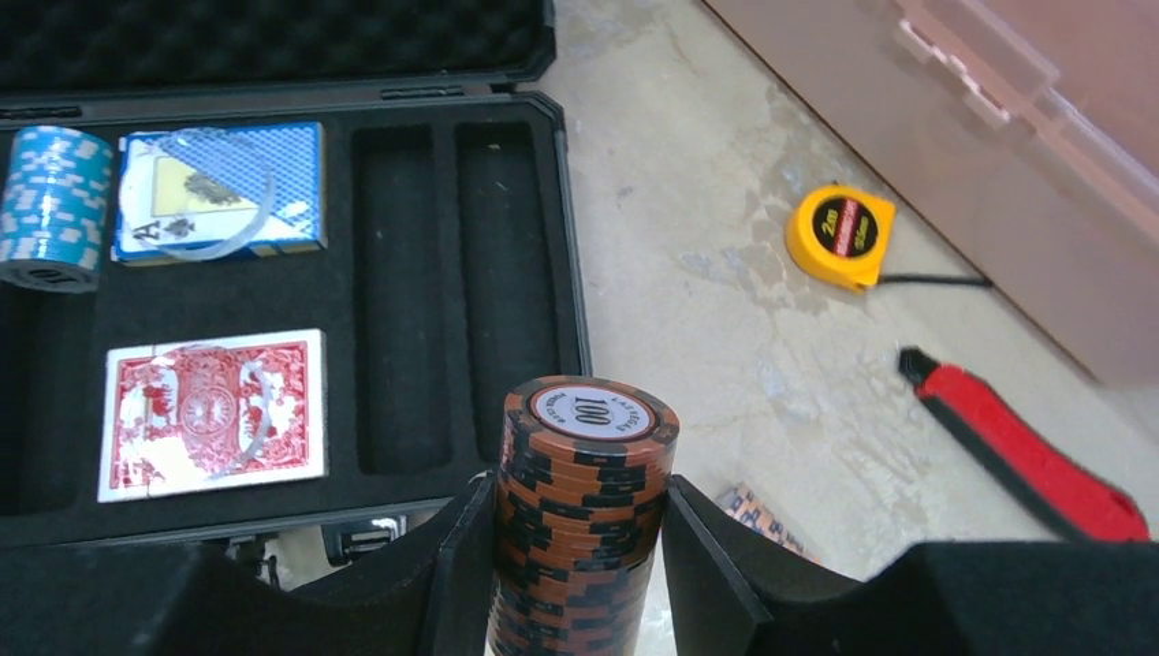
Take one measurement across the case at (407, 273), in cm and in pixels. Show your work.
Actual span ≈ 22.0 cm
Edges: (101, 273), (577, 273)
Span in the image = 577 − 101 = 476 px
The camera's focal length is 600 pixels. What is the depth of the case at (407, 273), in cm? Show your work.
Distance = focal length × actual span ÷ span in the image = 600 × 22.0 ÷ 476 = 27.7 cm
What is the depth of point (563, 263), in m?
0.293
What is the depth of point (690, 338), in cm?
34.2
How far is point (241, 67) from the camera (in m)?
0.303
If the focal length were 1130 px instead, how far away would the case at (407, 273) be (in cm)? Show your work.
Distance = focal length × actual span ÷ span in the image = 1130 × 22.0 ÷ 476 = 52.2 cm
